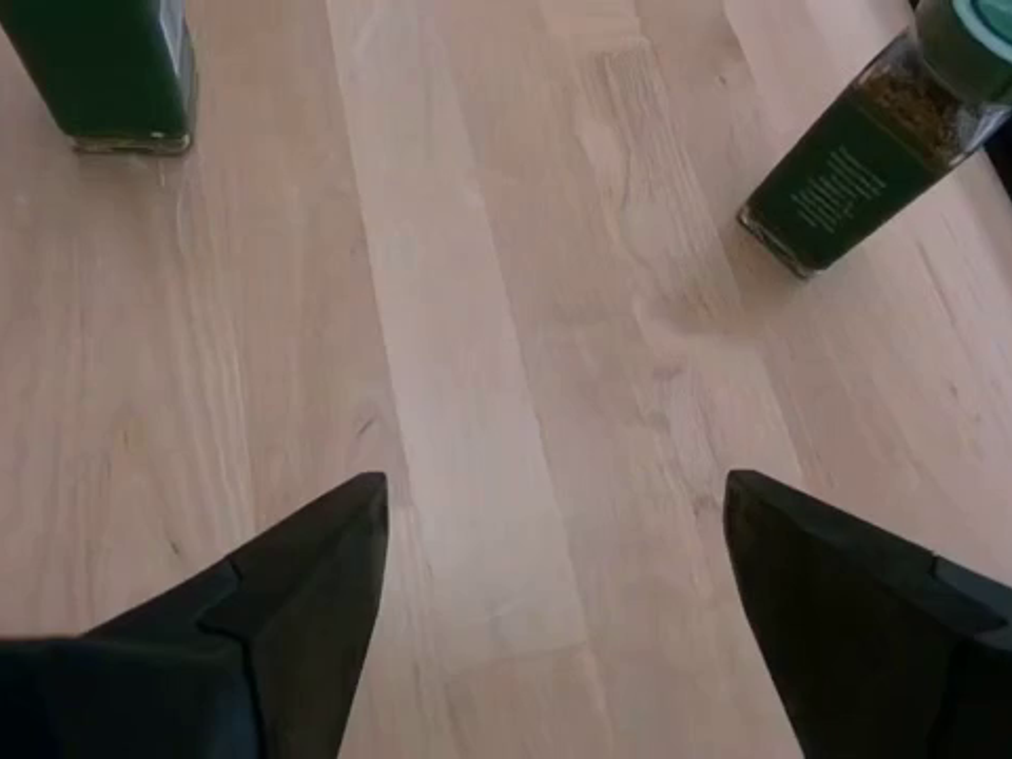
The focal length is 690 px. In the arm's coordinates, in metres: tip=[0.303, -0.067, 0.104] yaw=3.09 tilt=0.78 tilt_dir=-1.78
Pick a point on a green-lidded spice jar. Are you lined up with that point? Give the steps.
Green-lidded spice jar: pixel (983, 51)
Where the gripper would land, going straight down: (465, 586)
Error right in the image ~ 0.125 m
Error up in the image ~ 0.128 m
Image right, in the arm's axes = (cos(yaw), sin(yaw)) = (cos(3.09), sin(3.09)) = (-0.999, 0.052)
Image up, in the arm's axes = (-sin(yaw), cos(yaw)) = (-0.052, -0.999)
Move = error right * image right + error up * image up = 0.125 * (-0.999, 0.052) + 0.128 * (-0.052, -0.999) = (-0.132, -0.121) m
New position = tip + move = (0.303, -0.067) + (-0.132, -0.121) = (0.171, -0.188) m
Length of the move = sqrt((-0.132)**2 + (-0.121)**2) = 0.179 m
Lined up (within 0.02 m)? 0.179 >= 0.02, so no
